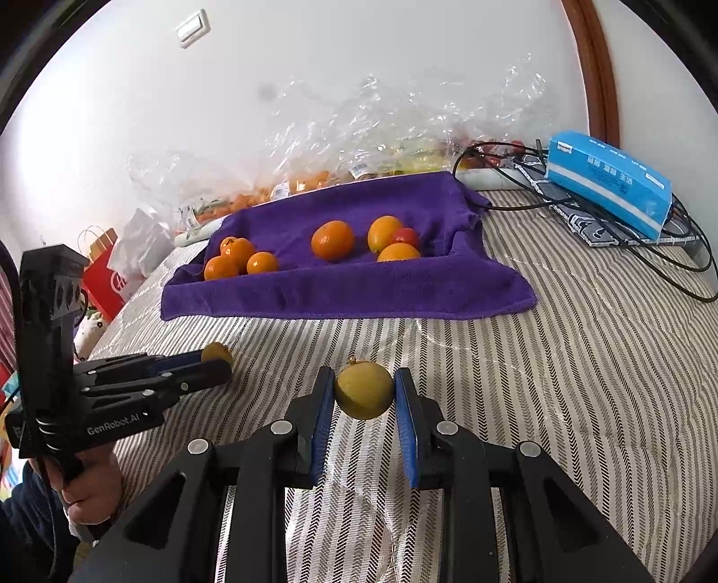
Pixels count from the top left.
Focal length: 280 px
Prompt: Is point (515, 96) located more distant from the camera compared to point (523, 329)? Return a boolean.
Response: True

Prompt: Looking at this photo, what's the depth of point (504, 117)?
Response: ~330 millimetres

Prompt: what is distance of point (361, 357) to the camera
Response: ~177 millimetres

